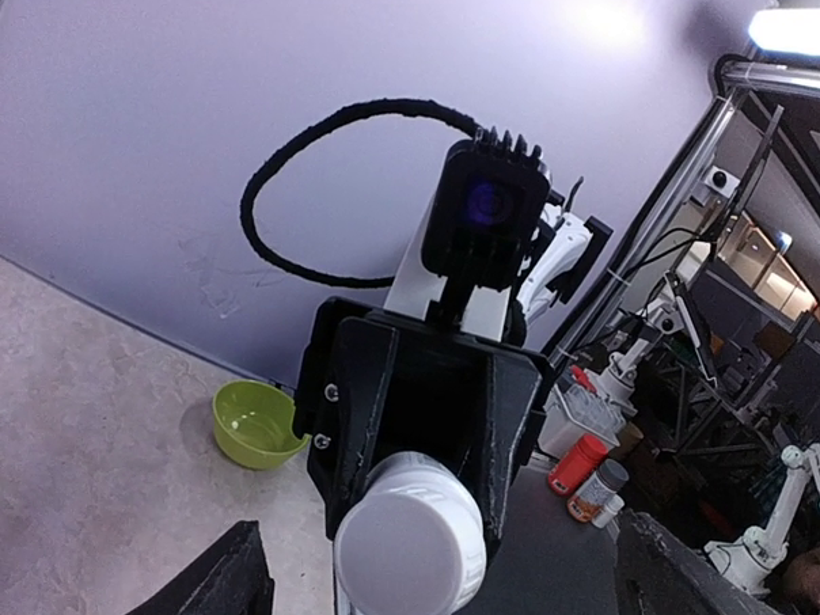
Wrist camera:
Question: What's the horizontal offset of the cap from the tool tip in this view?
Answer: left: 0.6 centimeters

Question: How far should the fingers shift up or down, in the wrist frame, to be in line with the cap?
Answer: up: 1.0 centimeters

